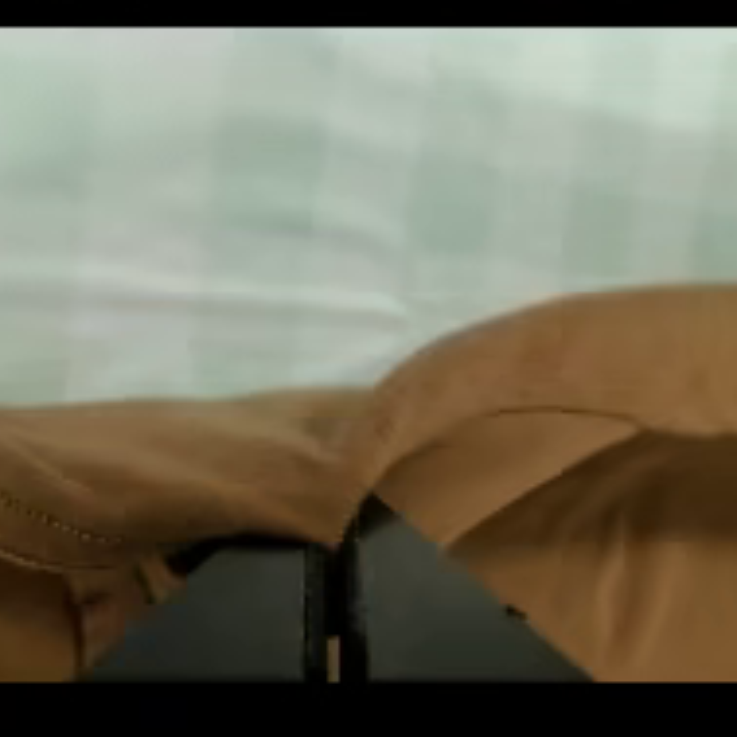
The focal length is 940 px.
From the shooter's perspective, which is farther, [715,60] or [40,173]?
[715,60]

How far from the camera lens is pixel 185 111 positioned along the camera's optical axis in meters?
0.29

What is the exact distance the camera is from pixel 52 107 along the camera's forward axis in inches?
10.61

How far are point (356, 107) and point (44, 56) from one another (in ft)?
0.35

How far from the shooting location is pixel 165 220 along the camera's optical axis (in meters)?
0.29

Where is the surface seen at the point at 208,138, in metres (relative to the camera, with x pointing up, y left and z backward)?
(0.073, 0.051, -0.296)

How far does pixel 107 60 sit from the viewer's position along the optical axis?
27.6 cm

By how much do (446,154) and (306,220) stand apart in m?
0.06

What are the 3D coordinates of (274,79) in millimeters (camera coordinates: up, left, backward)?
(94, 31, -306)

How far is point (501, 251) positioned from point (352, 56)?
3.78 inches

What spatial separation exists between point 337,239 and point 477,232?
0.204 feet

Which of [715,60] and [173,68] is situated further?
[715,60]

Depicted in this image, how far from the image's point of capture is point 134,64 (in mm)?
281

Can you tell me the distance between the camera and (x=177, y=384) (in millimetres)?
299

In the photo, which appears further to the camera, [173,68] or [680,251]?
[680,251]

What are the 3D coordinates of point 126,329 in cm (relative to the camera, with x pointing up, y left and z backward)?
(1.2, 7.5, -28.8)

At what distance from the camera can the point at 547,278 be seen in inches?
14.93

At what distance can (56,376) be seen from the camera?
27.8 centimetres

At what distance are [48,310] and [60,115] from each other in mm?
57

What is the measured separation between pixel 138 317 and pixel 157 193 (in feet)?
0.13

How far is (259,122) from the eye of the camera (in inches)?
12.00
